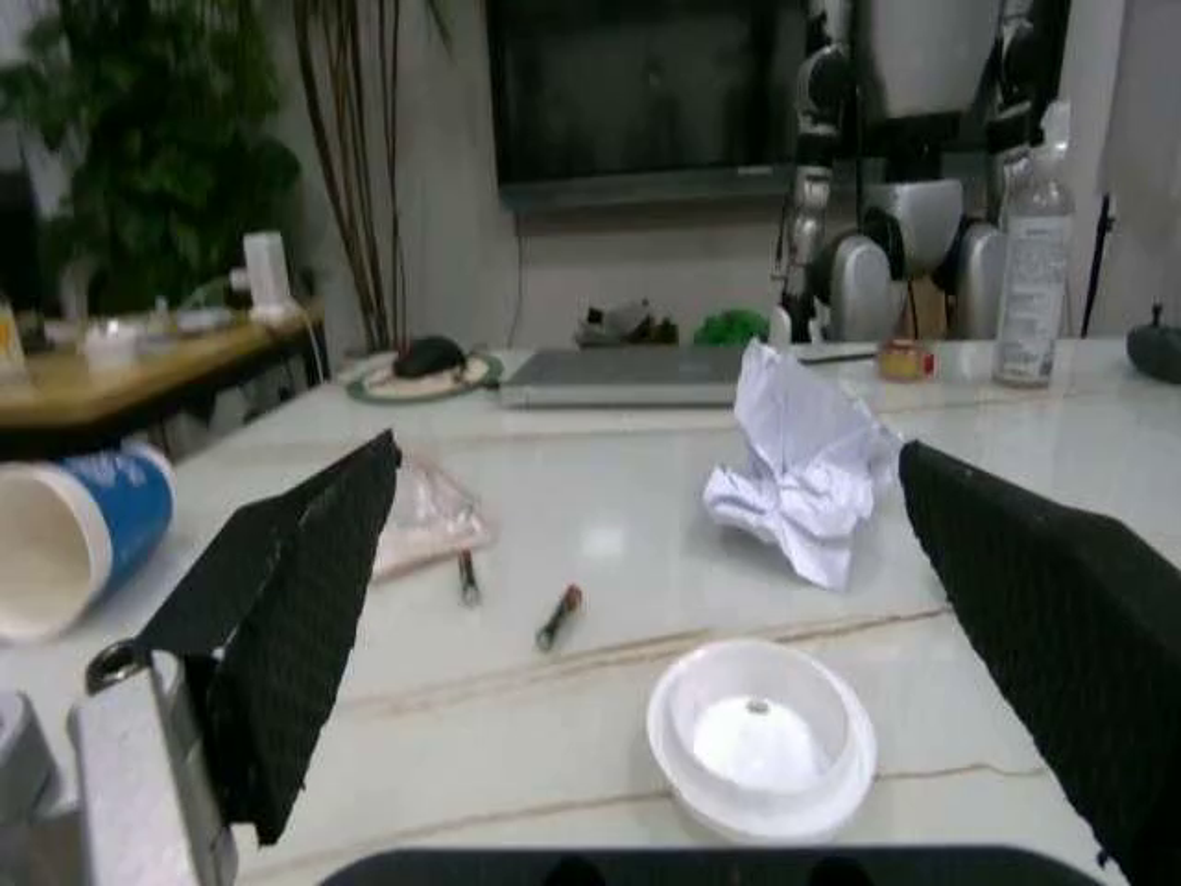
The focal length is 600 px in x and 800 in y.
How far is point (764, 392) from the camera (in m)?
0.445
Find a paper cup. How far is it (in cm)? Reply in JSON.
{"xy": [76, 536], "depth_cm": 38.9}
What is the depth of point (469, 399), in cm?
73.8
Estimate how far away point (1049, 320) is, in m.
0.613
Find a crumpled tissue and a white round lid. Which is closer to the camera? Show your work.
Crumpled tissue: pixel (803, 464), depth ≈ 43.4 cm
White round lid: pixel (761, 737), depth ≈ 26.8 cm
Depths: 26.8 < 43.4
Closer to the camera: white round lid
